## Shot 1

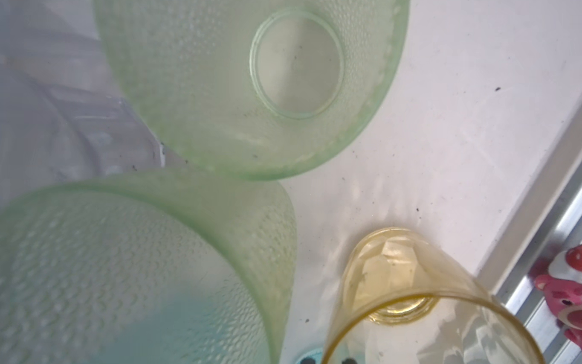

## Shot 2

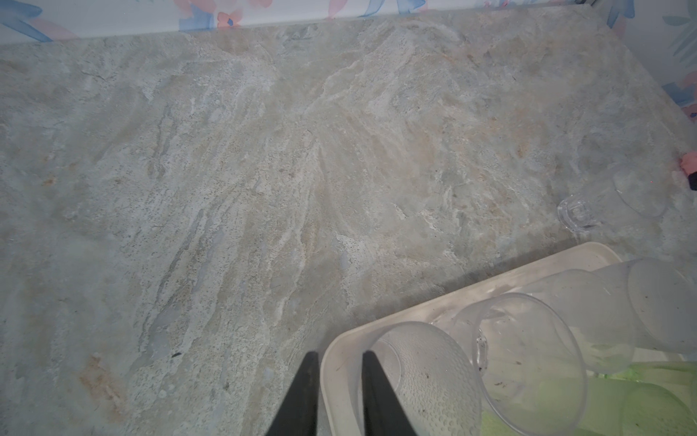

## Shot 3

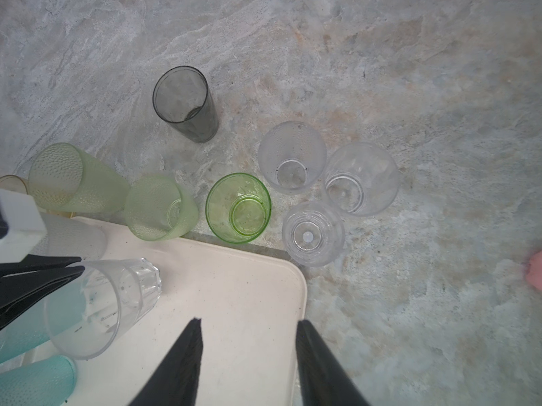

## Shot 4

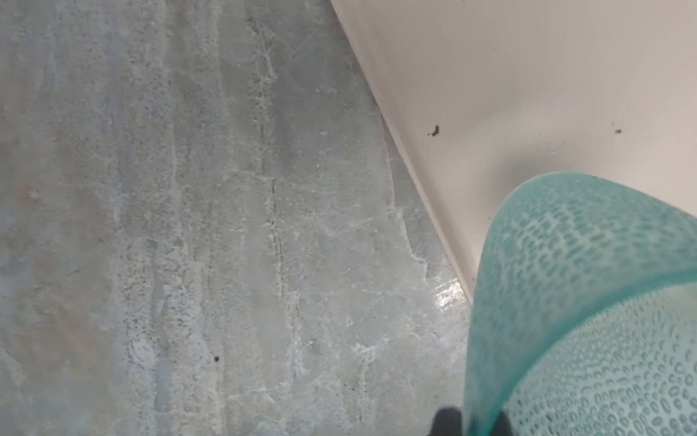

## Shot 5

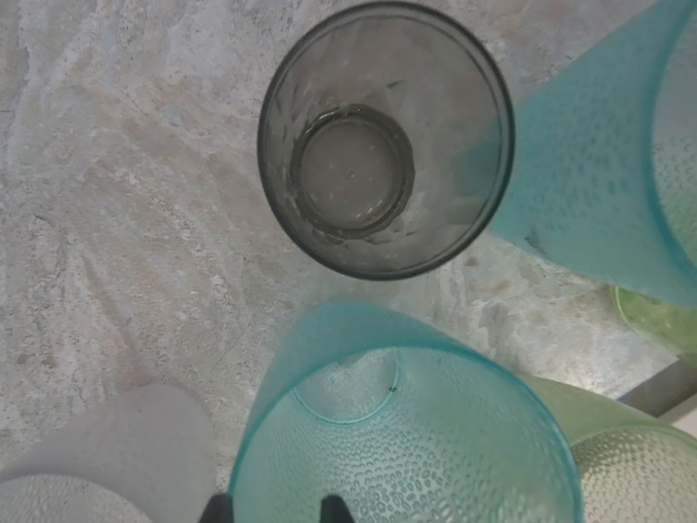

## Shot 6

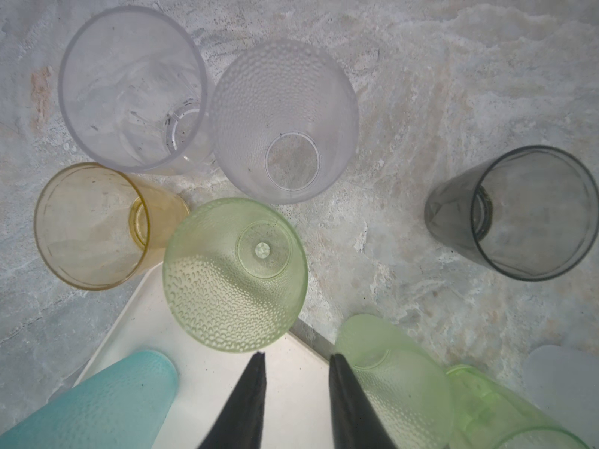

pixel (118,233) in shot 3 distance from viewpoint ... 331mm
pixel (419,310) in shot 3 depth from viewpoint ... 292mm
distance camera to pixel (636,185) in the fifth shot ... 104mm
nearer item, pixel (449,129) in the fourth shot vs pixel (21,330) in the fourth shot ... pixel (449,129) in the fourth shot
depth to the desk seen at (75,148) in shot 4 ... 290mm
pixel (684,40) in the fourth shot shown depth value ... 191mm
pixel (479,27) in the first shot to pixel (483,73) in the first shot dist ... 19mm
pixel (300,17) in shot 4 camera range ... 240mm
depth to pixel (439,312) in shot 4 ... 262mm
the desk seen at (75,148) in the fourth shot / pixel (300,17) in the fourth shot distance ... 128mm
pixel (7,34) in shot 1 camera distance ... 177mm
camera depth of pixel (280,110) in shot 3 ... 348mm
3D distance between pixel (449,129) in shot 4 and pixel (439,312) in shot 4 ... 87mm
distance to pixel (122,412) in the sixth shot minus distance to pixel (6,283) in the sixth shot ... -75mm
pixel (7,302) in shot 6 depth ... 239mm
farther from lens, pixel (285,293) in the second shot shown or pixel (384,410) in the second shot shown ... pixel (285,293) in the second shot shown
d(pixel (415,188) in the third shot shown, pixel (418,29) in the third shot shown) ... 222mm
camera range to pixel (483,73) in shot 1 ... 130mm
